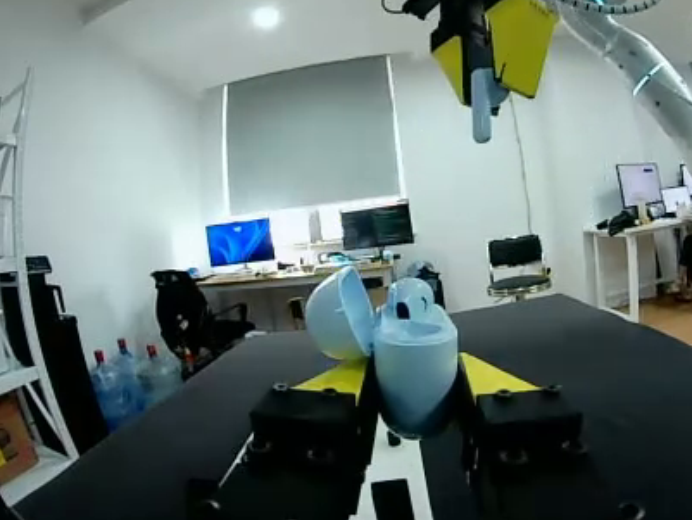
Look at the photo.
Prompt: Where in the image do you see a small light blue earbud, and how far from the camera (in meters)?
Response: (484, 109), 0.12 m

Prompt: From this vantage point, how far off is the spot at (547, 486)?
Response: approx. 0.05 m

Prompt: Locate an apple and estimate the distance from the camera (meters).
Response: no apple visible

